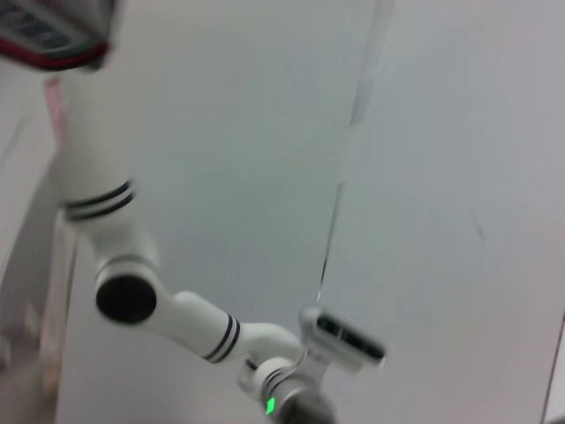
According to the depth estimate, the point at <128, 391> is eight hundred seventy-seven millimetres from the camera.
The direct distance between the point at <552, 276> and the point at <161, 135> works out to six hundred fifty-two millimetres.
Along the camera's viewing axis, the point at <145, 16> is seven hundred ninety millimetres out.
